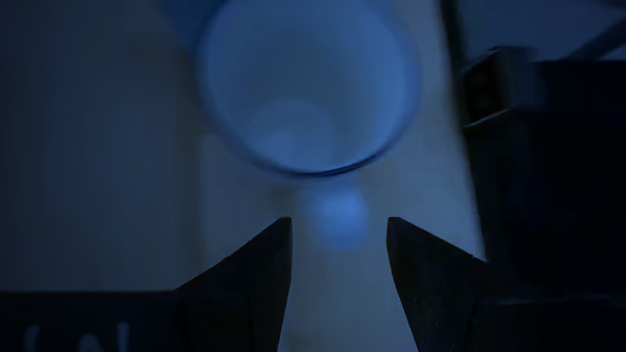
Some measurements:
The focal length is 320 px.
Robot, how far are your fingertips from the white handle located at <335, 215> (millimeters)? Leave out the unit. 113
